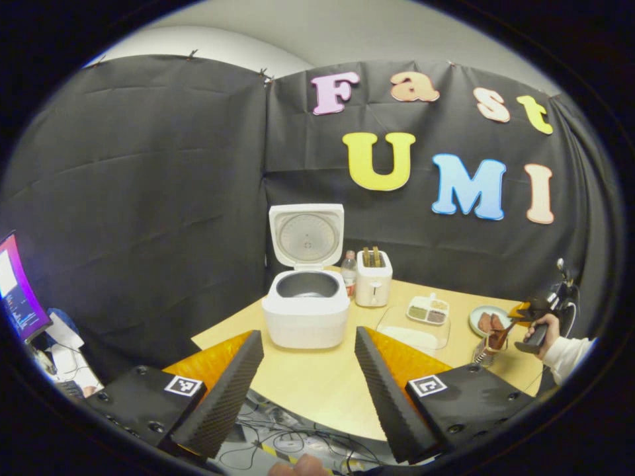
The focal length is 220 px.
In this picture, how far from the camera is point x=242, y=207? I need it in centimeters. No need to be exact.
116 cm
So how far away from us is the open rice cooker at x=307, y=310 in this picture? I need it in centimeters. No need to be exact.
51 cm
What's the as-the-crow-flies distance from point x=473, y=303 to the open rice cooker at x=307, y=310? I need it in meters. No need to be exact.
0.76 m
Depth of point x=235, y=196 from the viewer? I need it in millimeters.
1105 mm
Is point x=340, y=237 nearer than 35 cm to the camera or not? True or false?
false
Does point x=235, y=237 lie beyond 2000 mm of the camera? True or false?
false
